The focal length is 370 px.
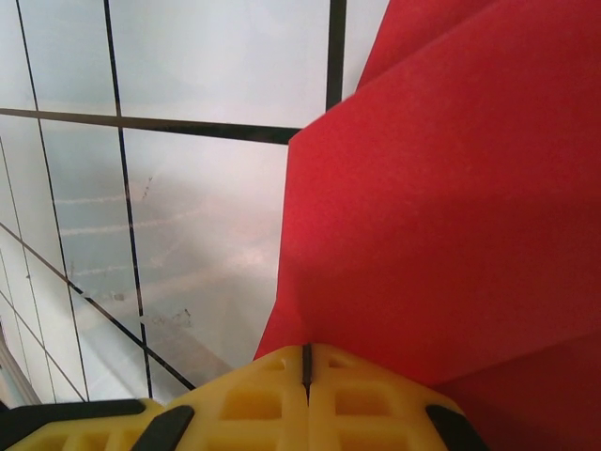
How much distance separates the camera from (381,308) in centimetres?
7.6

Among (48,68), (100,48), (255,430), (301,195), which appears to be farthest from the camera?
(48,68)

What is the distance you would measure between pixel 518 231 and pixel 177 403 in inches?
2.51

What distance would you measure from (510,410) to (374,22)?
0.241 ft

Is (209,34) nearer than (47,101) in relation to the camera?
Yes

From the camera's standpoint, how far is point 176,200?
4.90 inches

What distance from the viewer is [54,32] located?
16.2cm

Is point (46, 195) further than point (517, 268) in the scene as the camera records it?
Yes

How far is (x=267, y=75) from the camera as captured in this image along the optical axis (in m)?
0.086

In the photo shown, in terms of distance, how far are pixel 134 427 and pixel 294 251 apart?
0.068 metres

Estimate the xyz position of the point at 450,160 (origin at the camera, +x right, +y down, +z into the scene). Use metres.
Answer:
(0.025, -0.011, 0.061)

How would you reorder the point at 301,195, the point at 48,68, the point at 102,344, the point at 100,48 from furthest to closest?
the point at 102,344, the point at 48,68, the point at 100,48, the point at 301,195

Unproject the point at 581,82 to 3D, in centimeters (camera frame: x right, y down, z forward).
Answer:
(3.6, -1.9, 4.7)

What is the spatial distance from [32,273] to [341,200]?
314mm

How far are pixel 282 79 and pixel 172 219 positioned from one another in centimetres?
6.8

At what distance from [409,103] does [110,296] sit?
6.99 inches

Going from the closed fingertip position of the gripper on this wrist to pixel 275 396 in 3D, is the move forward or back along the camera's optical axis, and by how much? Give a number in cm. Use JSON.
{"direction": "back", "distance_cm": 2.3}

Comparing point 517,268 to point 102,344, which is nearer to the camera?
point 517,268

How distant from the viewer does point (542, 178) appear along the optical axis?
0.053 m

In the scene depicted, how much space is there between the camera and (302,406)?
2.49 inches

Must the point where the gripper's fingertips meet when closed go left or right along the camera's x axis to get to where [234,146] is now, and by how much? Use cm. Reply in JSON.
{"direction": "left", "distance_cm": 2.0}

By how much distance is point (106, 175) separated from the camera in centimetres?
15.8

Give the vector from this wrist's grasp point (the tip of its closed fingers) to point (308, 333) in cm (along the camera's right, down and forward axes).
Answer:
(0.0, -0.9, -0.1)

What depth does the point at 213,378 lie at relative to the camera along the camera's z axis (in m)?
0.134

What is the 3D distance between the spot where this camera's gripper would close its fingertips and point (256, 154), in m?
0.055

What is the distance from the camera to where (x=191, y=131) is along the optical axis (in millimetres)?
110

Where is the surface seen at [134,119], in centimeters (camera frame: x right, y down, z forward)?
(-5.9, -3.9, 13.2)
